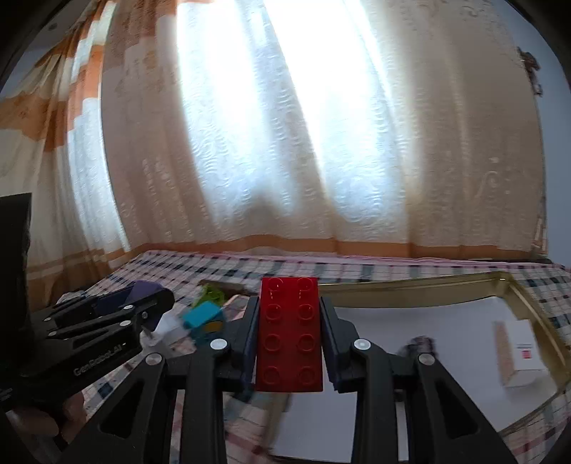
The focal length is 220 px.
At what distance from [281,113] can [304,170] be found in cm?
10.9

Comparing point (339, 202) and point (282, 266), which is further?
point (282, 266)

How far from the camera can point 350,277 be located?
1.147 ft

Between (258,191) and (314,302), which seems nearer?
(314,302)

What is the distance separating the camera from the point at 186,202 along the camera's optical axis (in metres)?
0.494

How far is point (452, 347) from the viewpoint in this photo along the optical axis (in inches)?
6.55

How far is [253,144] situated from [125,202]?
498 millimetres

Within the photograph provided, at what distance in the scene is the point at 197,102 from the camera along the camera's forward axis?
14.27 inches

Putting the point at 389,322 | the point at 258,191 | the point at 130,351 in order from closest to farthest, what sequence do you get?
the point at 130,351 < the point at 389,322 < the point at 258,191

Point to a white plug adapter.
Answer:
(162,330)

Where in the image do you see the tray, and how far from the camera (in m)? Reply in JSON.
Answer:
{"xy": [410, 284], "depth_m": 0.232}

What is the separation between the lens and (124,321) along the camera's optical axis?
0.092 m

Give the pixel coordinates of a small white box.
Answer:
(521, 352)

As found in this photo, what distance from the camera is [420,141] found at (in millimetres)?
281

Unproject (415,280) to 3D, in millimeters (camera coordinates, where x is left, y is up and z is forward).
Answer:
(-153, -41, 230)

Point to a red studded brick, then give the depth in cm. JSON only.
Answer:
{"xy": [289, 332], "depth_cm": 9.8}

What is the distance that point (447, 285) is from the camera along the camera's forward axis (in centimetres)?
21.9

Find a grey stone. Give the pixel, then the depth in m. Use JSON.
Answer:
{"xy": [419, 344], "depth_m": 0.158}

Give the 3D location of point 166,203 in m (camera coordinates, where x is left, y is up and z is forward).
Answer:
(0.339, 0.119, 0.536)

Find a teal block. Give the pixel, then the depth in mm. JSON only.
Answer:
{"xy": [202, 316], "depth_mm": 208}

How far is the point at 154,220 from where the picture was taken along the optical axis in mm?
578

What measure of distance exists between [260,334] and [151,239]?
2.296 feet

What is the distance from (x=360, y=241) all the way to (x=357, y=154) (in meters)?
0.162
